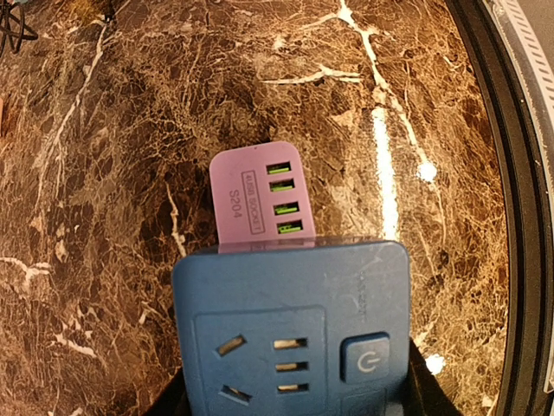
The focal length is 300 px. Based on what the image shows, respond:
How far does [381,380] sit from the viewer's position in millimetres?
64

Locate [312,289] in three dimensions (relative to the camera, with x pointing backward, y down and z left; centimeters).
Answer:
(-6.5, 1.8, -1.0)

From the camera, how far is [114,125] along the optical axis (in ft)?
0.643

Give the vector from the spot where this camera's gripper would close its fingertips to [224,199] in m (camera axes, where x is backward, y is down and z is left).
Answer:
(-0.059, -0.059, 0.026)

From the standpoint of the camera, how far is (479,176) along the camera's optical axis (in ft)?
0.587

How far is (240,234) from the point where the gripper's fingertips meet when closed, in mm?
72

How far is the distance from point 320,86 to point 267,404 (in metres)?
0.191

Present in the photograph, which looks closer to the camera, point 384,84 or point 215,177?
point 215,177

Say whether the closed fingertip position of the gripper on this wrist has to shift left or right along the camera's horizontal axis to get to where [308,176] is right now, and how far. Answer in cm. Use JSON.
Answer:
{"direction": "right", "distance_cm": 2.2}

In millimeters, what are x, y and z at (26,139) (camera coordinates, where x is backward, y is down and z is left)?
(-199, -63, 219)

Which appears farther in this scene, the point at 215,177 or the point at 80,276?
the point at 80,276

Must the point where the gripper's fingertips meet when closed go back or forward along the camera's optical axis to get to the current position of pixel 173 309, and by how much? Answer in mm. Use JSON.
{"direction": "forward", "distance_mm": 79}

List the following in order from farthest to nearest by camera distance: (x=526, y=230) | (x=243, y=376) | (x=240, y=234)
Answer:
(x=526, y=230) → (x=240, y=234) → (x=243, y=376)

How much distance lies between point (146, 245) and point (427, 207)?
184 millimetres

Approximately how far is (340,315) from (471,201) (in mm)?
170

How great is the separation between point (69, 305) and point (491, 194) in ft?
1.043

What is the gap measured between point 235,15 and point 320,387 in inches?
10.05

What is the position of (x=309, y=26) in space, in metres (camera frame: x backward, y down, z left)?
(-0.205, -0.145, -0.032)

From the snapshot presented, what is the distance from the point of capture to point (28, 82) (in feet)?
0.694

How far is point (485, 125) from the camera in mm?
186

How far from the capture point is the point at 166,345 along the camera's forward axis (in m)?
0.168

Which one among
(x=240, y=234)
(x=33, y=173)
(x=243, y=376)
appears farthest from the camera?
(x=33, y=173)

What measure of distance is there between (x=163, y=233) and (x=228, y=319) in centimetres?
13.0

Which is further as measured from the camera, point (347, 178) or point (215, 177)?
point (347, 178)

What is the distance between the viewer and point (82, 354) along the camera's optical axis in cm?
16.7

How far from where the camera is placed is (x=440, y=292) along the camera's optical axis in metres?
0.167

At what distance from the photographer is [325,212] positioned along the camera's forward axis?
17.9 centimetres
